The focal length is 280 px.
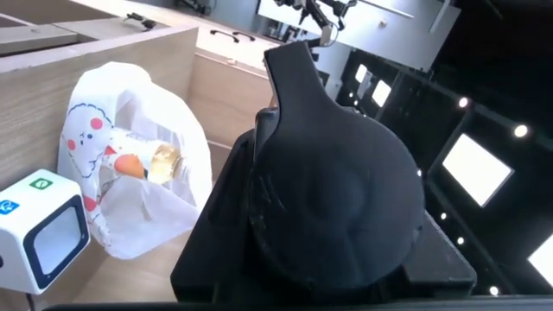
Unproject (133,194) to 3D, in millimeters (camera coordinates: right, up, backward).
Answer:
(-273, -80, -538)

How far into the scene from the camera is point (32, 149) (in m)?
0.33

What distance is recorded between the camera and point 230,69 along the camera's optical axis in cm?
82.9

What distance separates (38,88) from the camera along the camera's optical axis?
310mm

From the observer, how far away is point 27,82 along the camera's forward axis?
0.958 ft

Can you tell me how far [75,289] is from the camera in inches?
21.40

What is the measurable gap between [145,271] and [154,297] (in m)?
0.07

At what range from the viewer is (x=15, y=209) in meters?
0.29

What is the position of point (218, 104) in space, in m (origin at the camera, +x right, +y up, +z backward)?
(-0.177, 0.148, -0.868)

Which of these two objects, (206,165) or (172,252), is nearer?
(206,165)

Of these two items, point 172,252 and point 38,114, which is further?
point 172,252

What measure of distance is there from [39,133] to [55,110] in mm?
34

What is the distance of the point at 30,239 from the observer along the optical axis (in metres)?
0.29

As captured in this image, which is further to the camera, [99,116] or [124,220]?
[124,220]

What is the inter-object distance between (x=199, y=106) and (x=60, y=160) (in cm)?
52.9

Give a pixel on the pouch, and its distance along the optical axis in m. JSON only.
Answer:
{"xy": [130, 112], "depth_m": 0.439}

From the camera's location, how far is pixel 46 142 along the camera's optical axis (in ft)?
1.13

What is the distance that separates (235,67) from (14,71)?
59.6cm
